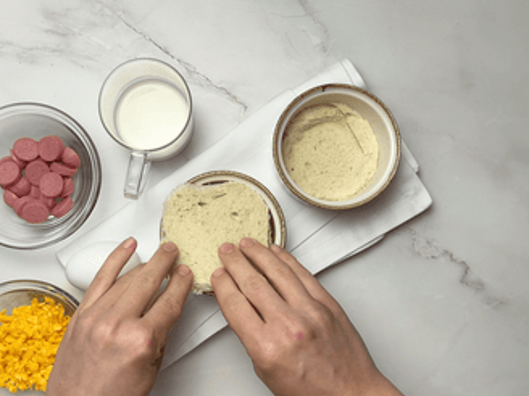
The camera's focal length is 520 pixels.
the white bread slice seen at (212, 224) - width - 7.9cm
